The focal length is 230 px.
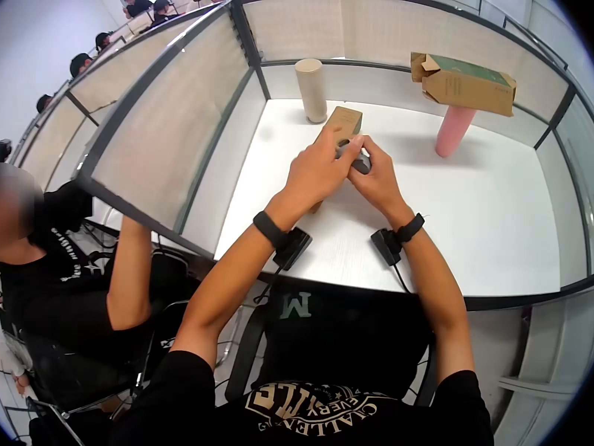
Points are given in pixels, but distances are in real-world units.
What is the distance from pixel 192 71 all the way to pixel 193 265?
606 millimetres

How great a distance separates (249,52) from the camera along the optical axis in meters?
0.447

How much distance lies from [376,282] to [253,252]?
9.64 inches

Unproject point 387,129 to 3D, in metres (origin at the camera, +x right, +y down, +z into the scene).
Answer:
(0.229, -0.227, 0.502)

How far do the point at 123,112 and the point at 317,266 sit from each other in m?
0.395

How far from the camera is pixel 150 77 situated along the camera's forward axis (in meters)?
0.203

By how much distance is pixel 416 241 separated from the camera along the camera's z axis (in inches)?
13.67

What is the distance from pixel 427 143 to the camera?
48.5 cm

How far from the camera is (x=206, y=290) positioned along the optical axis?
0.979 ft

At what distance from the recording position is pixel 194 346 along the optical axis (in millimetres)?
249

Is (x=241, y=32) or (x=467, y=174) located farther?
(x=467, y=174)

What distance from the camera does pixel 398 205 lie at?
0.358 meters

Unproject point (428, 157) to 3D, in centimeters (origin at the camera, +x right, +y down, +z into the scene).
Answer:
(32.4, -15.4, 47.6)

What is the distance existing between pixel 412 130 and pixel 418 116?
69 millimetres

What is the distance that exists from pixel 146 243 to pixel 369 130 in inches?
21.05

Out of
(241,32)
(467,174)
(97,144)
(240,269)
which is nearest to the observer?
(97,144)

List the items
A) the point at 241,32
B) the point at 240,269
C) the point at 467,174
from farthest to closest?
the point at 467,174 → the point at 241,32 → the point at 240,269

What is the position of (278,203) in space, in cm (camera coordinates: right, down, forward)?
(-2.7, -2.8, 32.7)

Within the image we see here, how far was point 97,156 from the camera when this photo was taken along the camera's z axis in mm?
166

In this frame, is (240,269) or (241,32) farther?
(241,32)

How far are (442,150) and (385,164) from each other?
244 mm

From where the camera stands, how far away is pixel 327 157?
326 mm
